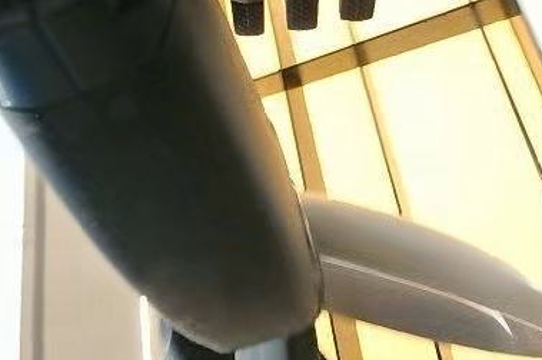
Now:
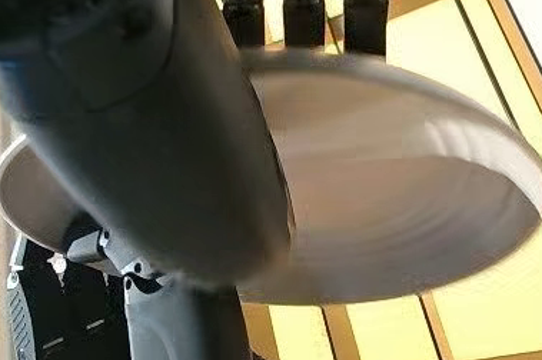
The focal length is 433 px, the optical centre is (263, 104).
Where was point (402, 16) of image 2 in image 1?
[424, 47]
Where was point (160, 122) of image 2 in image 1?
on the gripper
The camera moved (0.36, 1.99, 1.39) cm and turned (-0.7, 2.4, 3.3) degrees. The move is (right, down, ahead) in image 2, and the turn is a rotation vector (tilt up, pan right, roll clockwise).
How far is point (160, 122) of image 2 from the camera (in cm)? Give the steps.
In image 1: it moves with the camera, so can't triangulate
Estimated depth ≈ 6.8 cm
